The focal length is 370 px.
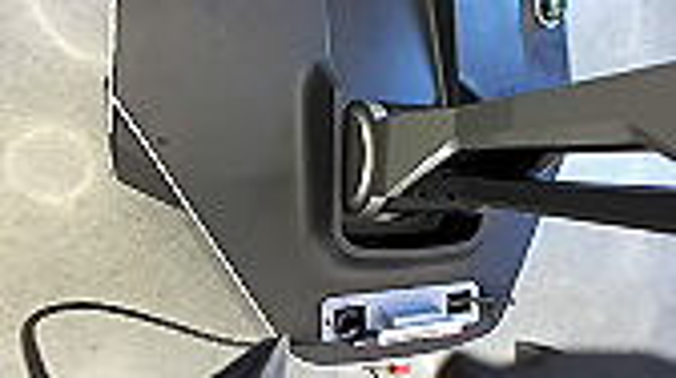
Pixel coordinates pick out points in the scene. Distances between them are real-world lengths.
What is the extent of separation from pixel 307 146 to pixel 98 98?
0.433 metres

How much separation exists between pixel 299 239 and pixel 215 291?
1.209 feet

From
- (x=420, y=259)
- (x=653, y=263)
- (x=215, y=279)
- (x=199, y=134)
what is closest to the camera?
(x=199, y=134)

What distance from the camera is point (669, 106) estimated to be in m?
0.163

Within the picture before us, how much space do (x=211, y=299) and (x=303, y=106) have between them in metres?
0.457

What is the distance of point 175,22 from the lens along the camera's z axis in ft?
1.246

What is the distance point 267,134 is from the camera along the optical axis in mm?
400

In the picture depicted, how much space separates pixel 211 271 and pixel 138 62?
0.423 meters

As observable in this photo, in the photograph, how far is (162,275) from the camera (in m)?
0.665

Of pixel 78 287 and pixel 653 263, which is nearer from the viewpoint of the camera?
pixel 78 287

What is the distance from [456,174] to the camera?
0.310 m

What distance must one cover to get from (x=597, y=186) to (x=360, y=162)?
20.1 cm

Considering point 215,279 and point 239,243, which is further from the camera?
point 215,279

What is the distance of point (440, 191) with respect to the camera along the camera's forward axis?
0.314 meters

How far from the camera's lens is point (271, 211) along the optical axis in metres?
0.395

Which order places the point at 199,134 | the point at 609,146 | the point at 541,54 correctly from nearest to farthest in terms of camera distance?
1. the point at 609,146
2. the point at 199,134
3. the point at 541,54

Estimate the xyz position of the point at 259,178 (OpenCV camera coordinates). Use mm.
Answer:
(-85, -11, 394)

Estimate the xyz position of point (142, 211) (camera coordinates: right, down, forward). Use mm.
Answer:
(-338, 38, 632)

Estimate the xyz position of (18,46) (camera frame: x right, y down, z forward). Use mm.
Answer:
(-509, -228, 580)

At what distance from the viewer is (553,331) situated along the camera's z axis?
1.066 meters

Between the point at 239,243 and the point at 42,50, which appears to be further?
the point at 42,50

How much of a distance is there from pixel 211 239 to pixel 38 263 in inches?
17.68

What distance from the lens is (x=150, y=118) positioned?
14.36 inches
